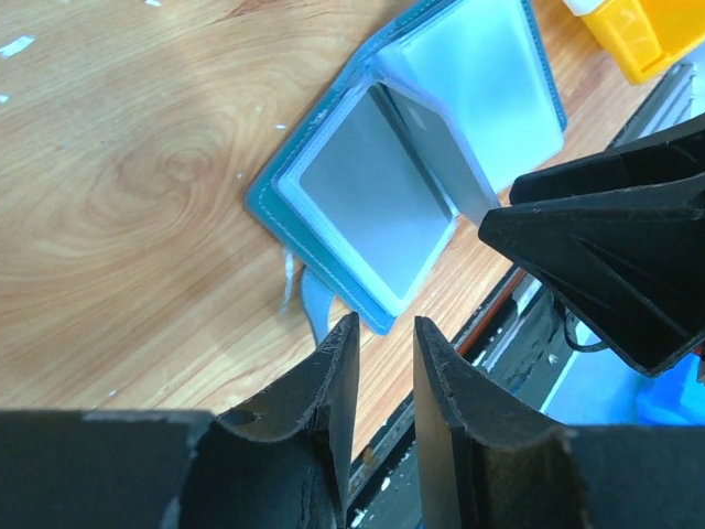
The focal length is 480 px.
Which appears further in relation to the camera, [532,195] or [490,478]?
[532,195]

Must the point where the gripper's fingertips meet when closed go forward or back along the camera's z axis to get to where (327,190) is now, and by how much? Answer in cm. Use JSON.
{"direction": "forward", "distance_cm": 3.8}

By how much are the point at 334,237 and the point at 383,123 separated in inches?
2.06

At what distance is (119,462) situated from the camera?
0.033 meters

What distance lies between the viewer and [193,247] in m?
0.165

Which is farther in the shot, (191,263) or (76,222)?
(191,263)

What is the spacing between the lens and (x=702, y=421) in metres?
0.586

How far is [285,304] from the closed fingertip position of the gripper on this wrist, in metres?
0.060

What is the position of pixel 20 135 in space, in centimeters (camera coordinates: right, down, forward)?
(-8.5, -3.3, 12.8)

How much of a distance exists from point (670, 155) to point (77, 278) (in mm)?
191

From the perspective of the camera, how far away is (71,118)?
0.443 feet

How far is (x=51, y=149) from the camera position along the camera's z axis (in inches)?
5.24

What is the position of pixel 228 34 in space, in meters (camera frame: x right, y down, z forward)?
(-0.040, -0.075, 0.160)

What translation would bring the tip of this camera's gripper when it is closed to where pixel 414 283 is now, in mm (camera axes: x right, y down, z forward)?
(20, -9, 85)

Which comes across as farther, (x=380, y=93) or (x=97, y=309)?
(x=380, y=93)

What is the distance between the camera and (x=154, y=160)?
15.1 cm

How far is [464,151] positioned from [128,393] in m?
0.142

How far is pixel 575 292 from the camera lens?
0.553ft

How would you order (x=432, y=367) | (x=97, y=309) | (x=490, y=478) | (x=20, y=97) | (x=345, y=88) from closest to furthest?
(x=490, y=478) → (x=432, y=367) → (x=20, y=97) → (x=97, y=309) → (x=345, y=88)

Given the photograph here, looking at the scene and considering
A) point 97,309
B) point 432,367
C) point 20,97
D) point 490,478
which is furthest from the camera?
point 97,309

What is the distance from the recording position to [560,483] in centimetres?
3.2

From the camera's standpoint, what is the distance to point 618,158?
0.163 m

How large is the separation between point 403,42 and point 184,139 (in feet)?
0.310

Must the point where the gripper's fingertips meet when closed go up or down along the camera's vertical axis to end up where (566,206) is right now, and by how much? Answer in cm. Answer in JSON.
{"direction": "up", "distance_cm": 3.8}

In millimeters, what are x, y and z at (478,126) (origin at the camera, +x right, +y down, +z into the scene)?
(59, -64, 218)

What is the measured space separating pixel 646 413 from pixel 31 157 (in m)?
0.744

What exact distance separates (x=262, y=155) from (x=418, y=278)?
99mm
